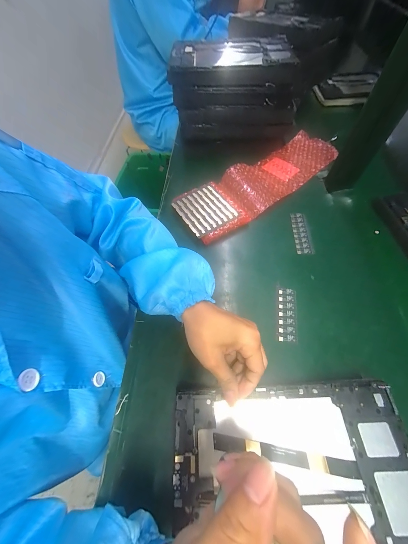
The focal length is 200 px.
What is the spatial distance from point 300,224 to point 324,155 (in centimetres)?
22.2

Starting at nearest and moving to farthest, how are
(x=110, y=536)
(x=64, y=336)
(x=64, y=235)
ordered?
(x=110, y=536), (x=64, y=235), (x=64, y=336)

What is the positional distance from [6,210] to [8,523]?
0.288 meters

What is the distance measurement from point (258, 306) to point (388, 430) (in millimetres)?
185

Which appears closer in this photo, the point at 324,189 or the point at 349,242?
the point at 349,242

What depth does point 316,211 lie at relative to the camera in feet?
1.287

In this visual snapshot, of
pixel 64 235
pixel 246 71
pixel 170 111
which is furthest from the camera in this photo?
pixel 170 111

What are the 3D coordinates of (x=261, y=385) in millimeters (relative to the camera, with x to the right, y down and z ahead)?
(68, 135, 237)

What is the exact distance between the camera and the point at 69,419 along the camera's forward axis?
0.883 feet

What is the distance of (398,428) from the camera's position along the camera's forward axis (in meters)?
0.209

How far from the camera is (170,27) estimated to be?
70.2cm

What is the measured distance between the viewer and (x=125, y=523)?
151 millimetres

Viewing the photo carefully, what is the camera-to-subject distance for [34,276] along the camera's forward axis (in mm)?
208

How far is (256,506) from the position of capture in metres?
0.094

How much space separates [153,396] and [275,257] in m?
0.278

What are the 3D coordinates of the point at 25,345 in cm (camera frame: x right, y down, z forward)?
(-17.1, 7.1, 19.4)

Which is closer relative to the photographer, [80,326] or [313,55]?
[80,326]

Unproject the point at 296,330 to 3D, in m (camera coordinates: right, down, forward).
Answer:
(0.134, 0.084, 0.287)

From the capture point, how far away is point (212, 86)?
39.5 cm

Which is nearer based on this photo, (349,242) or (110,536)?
(110,536)

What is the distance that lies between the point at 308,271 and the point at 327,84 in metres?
0.688

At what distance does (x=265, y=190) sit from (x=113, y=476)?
0.484 m

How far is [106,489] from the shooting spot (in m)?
0.218
